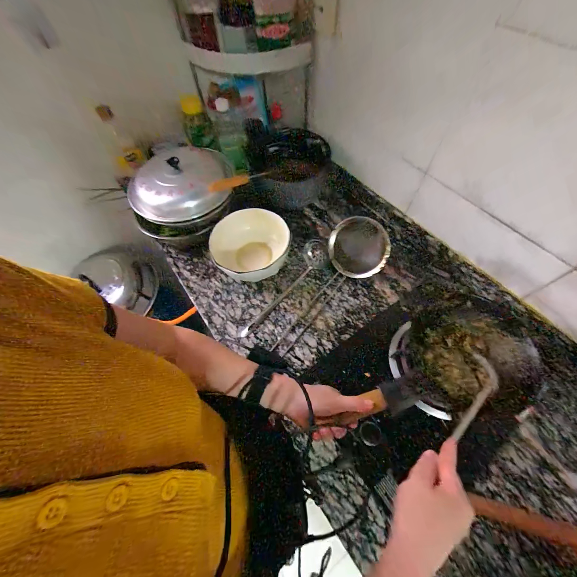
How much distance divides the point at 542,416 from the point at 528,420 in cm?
3.4

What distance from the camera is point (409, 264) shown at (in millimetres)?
668

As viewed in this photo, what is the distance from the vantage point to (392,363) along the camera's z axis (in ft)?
1.86

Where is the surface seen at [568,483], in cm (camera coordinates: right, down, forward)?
(50.2, 35.0, 46.5)

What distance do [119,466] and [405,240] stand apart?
27.94 inches

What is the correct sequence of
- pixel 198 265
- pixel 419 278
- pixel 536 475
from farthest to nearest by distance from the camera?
1. pixel 198 265
2. pixel 419 278
3. pixel 536 475

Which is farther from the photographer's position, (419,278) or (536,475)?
(419,278)

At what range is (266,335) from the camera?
617mm

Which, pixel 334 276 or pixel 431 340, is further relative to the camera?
pixel 334 276

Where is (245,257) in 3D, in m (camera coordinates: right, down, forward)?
(-0.124, -0.089, 0.741)

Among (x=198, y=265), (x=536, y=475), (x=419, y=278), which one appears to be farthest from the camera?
(x=198, y=265)

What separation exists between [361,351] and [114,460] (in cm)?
47.8

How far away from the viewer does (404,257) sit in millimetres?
674

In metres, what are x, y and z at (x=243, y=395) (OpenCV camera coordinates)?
(-0.067, 0.160, 0.386)

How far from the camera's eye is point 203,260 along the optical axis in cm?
73.9

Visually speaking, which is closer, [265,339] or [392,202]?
[265,339]

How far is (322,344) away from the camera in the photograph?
1.987 feet

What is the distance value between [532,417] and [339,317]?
420 millimetres

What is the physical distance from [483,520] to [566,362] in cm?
35.6

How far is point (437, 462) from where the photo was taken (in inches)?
12.16

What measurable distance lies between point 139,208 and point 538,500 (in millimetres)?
999

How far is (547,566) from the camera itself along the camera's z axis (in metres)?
0.40

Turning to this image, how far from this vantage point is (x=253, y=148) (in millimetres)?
545
